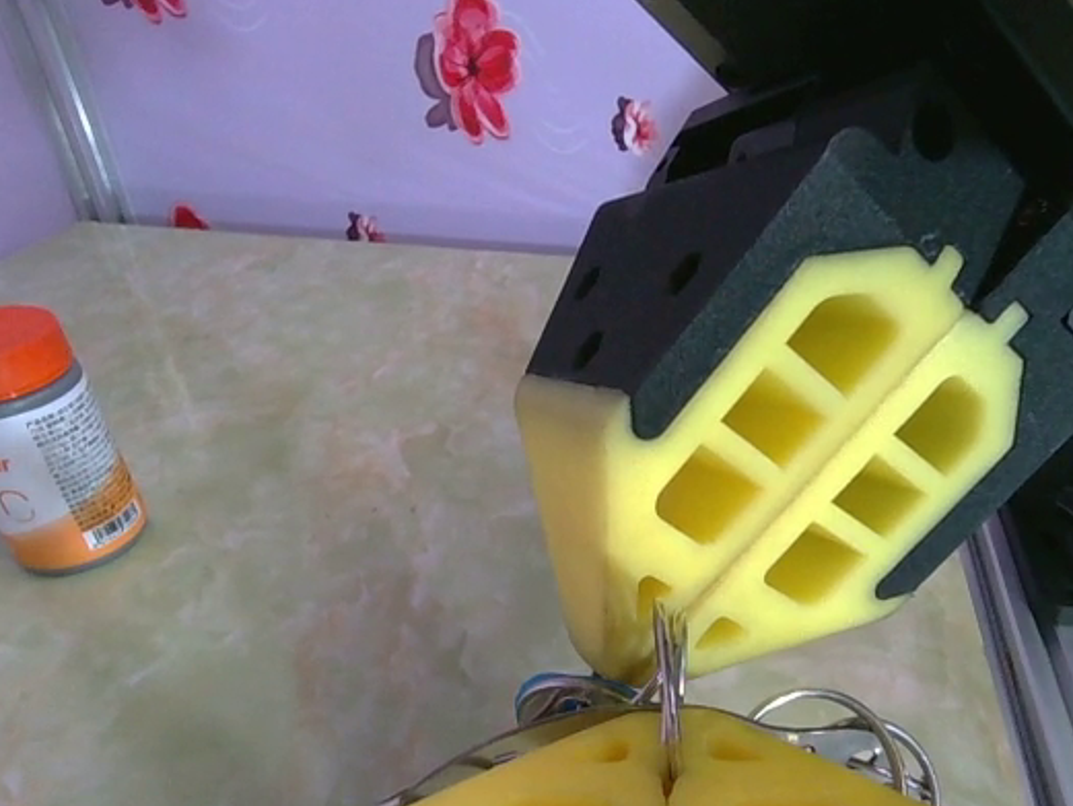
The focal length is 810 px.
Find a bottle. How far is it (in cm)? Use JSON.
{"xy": [68, 499], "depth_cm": 34.0}
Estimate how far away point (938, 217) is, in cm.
8.6
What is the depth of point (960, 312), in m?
0.090
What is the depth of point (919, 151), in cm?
8.6
